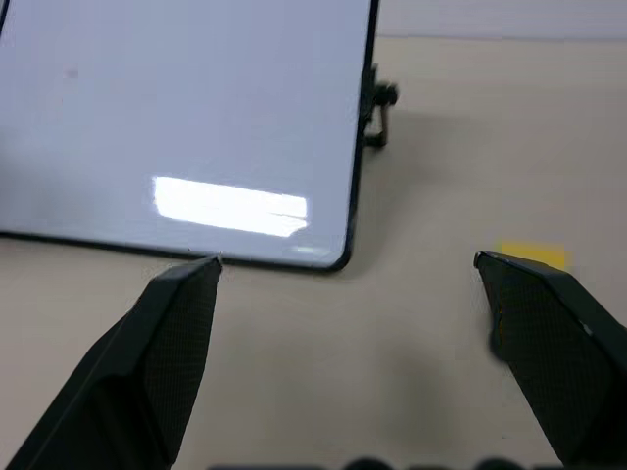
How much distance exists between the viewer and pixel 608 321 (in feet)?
0.218

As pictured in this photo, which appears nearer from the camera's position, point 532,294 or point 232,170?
point 532,294

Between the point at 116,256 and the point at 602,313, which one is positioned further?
the point at 116,256

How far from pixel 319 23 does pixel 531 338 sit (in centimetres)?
20.5

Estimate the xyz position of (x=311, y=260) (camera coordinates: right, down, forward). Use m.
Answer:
(0.001, 0.014, 0.199)

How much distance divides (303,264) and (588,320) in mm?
144

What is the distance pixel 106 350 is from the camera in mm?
61

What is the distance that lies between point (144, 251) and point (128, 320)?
16.7 centimetres

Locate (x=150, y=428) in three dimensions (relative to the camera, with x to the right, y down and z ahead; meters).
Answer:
(-0.027, 0.033, 0.064)

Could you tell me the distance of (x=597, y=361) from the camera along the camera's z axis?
0.204 ft

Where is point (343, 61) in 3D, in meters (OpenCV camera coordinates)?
(0.020, -0.097, 0.216)

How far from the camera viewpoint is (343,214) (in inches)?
7.95

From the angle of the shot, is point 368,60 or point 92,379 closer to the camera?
point 92,379

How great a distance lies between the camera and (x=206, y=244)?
207 millimetres

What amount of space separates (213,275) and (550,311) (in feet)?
0.242

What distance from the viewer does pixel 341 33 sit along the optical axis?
219 millimetres

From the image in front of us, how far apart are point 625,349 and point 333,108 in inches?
7.04

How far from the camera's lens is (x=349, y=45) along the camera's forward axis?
217 mm

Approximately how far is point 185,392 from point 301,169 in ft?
0.491

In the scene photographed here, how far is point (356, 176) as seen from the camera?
0.670 feet

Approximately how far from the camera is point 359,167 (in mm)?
205
